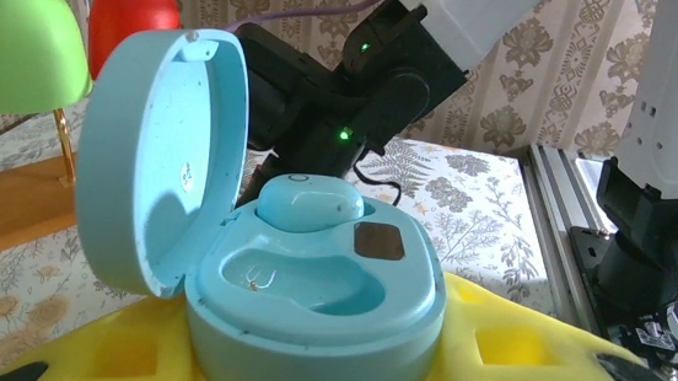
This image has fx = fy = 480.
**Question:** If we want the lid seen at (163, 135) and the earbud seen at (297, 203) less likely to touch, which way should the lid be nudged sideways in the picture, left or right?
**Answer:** Left.

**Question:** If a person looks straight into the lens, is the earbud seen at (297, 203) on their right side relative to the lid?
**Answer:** No.

